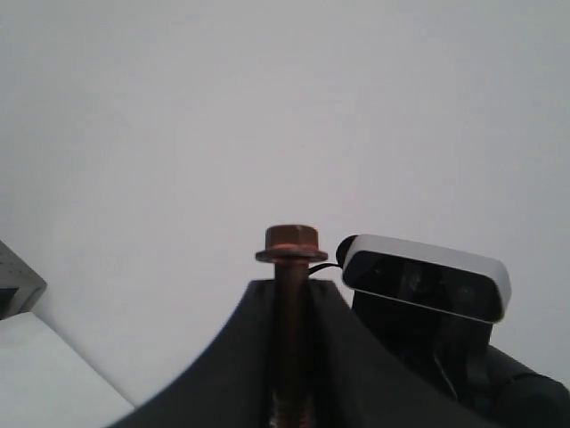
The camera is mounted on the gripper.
What is the direct line distance between pixel (272, 363) and the held bolt at (288, 313)? 12 mm
What distance is the held bolt at (288, 313) from the camera at? 108 mm
How much further from the lens than pixel (305, 374) is pixel (419, 90)? 568 mm
camera distance: pixel (228, 94) less than pixel (540, 312)? No
How far does pixel (78, 83) lie from the point of view of this shot? 789 mm
For this image, determine the depth of pixel (74, 175). 775 mm
how far away is pixel (74, 175) from pixel (419, 90) 596 mm
